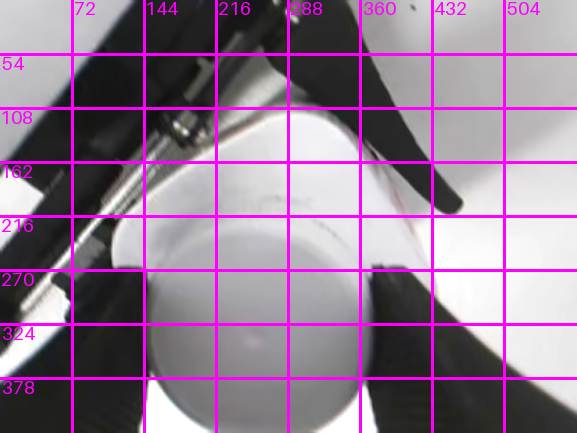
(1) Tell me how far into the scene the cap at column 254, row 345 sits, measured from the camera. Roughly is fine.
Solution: 105 millimeters
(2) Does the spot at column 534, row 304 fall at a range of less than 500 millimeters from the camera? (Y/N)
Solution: Y
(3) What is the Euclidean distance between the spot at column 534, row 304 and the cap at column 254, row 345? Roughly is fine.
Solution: 152 millimeters
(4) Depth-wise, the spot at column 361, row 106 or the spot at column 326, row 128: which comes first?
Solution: The spot at column 326, row 128
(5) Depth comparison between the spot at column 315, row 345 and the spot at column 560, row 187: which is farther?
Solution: The spot at column 560, row 187
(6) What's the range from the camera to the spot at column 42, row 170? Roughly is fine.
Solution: 147 millimeters
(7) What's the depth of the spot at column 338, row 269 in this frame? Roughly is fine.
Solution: 104 millimeters
